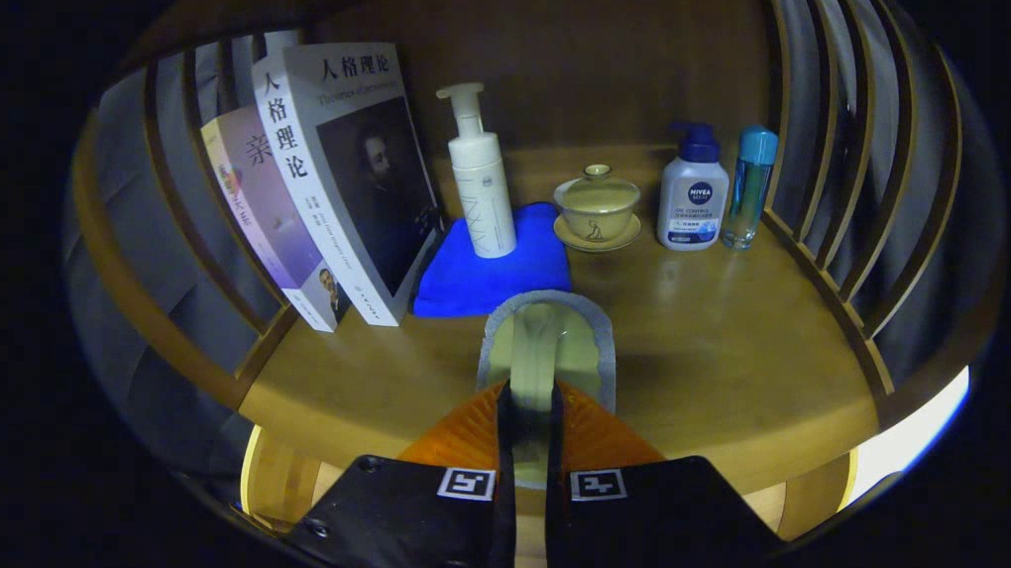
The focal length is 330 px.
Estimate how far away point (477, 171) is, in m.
0.249
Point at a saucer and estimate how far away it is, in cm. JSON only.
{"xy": [575, 238], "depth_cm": 31.2}
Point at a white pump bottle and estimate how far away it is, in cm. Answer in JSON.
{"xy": [479, 177], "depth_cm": 25.2}
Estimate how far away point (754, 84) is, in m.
0.252
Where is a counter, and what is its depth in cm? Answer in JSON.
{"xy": [720, 352], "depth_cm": 20.2}
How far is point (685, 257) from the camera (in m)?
0.296
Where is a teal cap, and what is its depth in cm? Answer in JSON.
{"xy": [759, 146], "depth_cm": 21.8}
